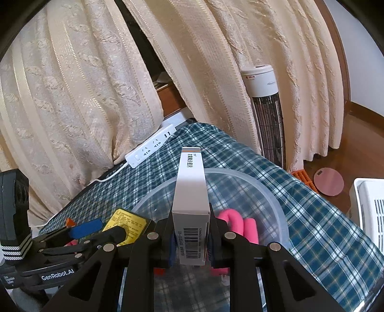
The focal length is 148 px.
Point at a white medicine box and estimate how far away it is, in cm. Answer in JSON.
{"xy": [191, 206], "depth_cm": 8.1}
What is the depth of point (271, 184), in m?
0.19
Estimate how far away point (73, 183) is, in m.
0.50
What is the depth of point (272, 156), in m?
0.59
